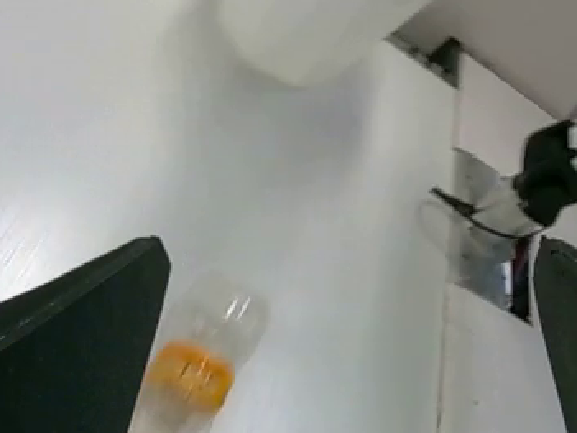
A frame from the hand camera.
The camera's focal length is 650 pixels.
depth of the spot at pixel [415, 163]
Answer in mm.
754 millimetres

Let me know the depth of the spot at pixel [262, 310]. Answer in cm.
55.9 centimetres

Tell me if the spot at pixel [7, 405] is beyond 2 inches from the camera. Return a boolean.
true

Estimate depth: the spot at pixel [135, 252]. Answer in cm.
14.1 centimetres

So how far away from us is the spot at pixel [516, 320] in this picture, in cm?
72.0 centimetres

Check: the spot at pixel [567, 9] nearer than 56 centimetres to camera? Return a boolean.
false

